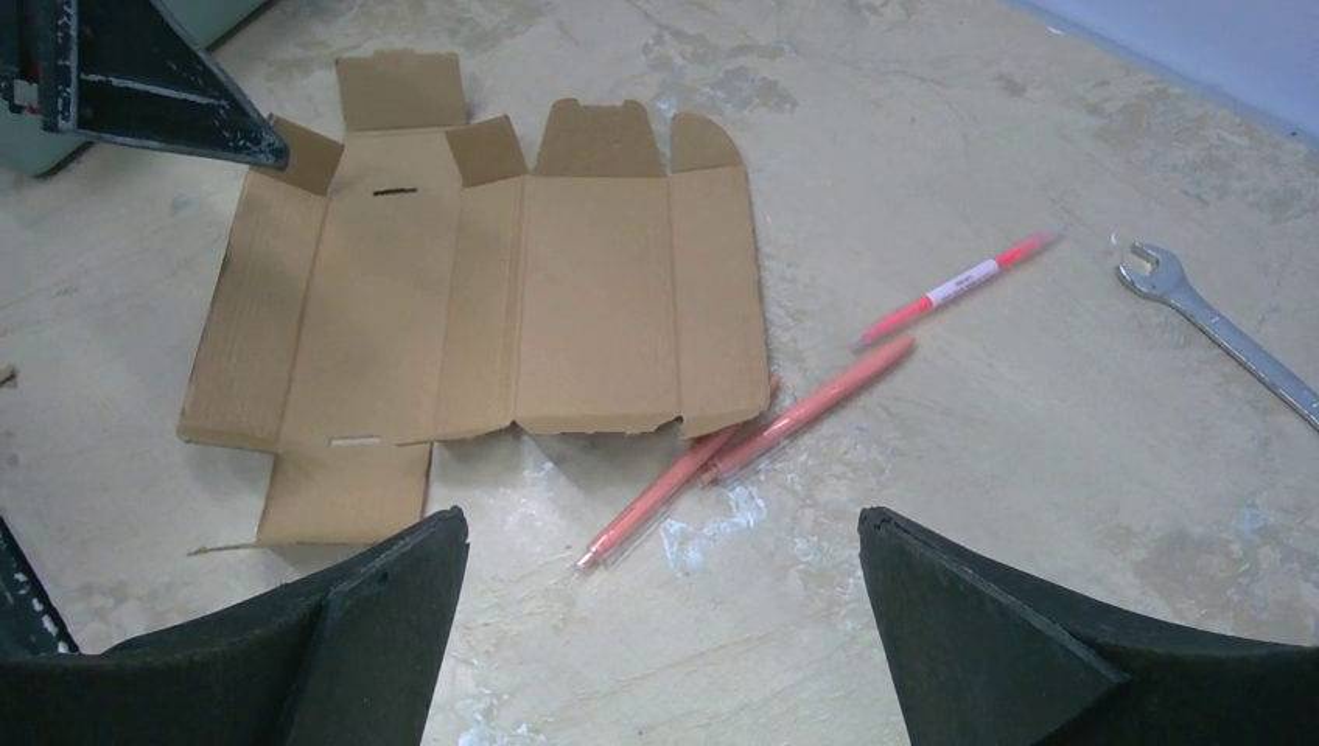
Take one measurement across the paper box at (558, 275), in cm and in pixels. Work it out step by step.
Physical span ~ 31.8 cm
Endpoints: (208, 315), (755, 253)
Apparent span = sqrt((755 - 208)**2 + (315 - 253)**2) = 551 px
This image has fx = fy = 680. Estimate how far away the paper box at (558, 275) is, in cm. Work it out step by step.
Depth = focal length * physical span / apparent span = 680 * 31.8 / 551 = 39.2 cm
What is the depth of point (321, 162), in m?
0.438
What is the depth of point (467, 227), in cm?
43.5
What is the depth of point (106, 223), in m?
0.456
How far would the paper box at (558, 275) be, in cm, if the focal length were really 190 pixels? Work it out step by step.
Depth = focal length * physical span / apparent span = 190 * 31.8 / 551 = 11.0 cm
